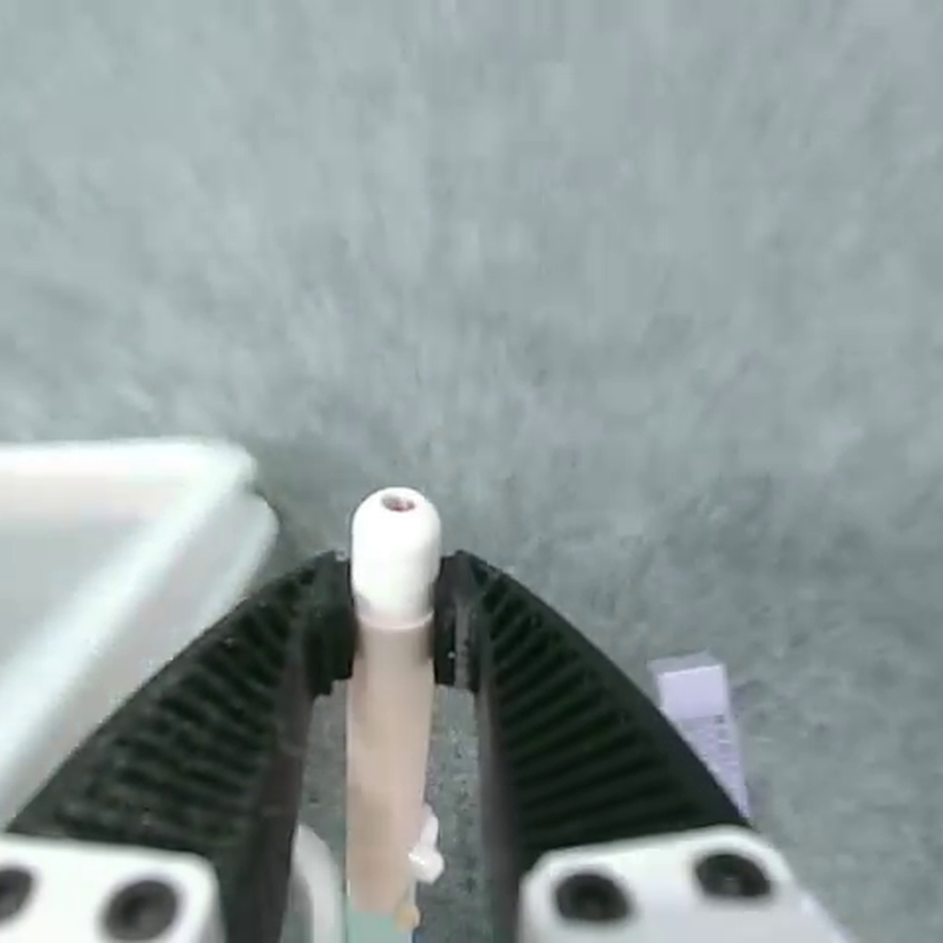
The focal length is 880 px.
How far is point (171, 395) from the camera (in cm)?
20.3
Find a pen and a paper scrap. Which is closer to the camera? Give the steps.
Pen: pixel (382, 747), depth ≈ 14.2 cm
Paper scrap: pixel (696, 714), depth ≈ 19.9 cm
Depths: 14.2 < 19.9
Answer: pen
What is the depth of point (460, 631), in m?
0.128
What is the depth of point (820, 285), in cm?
20.1
